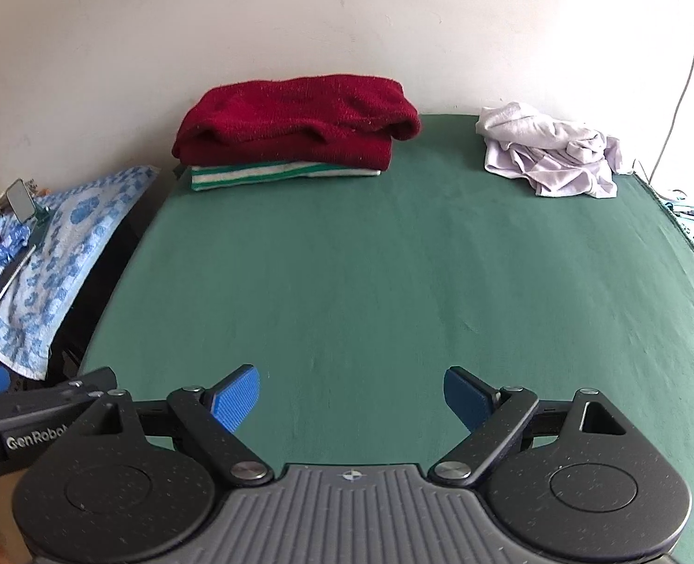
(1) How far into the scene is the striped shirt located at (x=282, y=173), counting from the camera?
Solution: The camera is 41.8 cm from the striped shirt located at (x=282, y=173).
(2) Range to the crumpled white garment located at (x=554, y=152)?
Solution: Somewhere near 41.2 cm.
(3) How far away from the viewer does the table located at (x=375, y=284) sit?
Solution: Roughly 30.9 cm.
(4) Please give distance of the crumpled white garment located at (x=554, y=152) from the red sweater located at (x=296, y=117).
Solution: Best guess: 36.4 cm.
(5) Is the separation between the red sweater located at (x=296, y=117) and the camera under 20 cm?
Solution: no
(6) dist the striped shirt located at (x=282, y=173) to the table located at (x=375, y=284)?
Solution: Straight line: 20.6 cm.
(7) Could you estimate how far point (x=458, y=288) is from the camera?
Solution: The depth is 29.9 cm.
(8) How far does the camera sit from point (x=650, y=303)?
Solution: Roughly 26.2 cm from the viewpoint.
